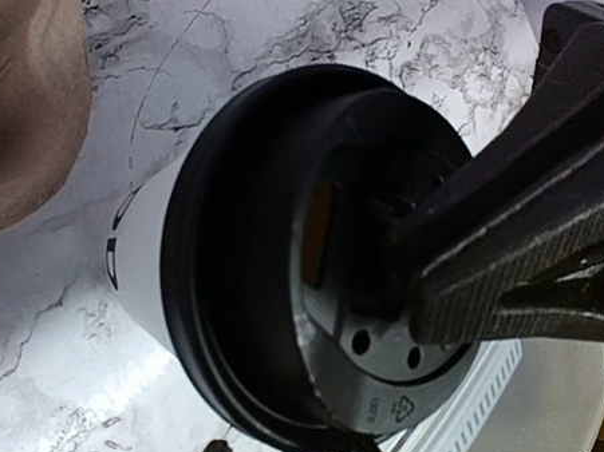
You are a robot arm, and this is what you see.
Input: From this vantage point, how far off is the spot at x=218, y=52?
Output: 0.200 m
Input: From this vantage point, how far off is the spot at x=181, y=191?
Output: 0.075 m
Input: From this vantage point, how far off is the spot at x=533, y=36?
Output: 0.462 m
Input: From this vantage point, how far off is the spot at x=54, y=401?
Output: 0.147 m
Input: From this vantage point, how far off is the spot at x=99, y=246?
Output: 0.164 m
Input: From this vantage point, how far off is the spot at x=500, y=403?
Output: 0.367 m
Input: Give the depth of the spot at x=94, y=353 relative to the camera.
Output: 0.159 m
